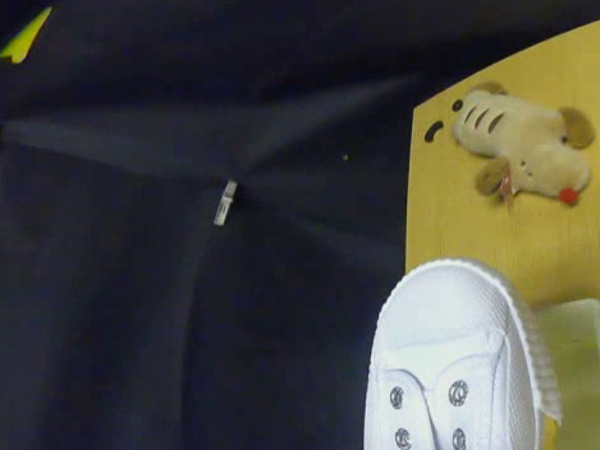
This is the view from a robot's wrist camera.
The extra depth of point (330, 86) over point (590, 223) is 0.509m.
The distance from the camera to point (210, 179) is 1.110m.
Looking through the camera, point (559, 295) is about 0.374m away.
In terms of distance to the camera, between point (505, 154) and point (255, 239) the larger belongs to point (255, 239).
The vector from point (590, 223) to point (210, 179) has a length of 0.929m.
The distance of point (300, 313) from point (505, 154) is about 0.672m.
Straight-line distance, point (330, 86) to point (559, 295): 0.701m.
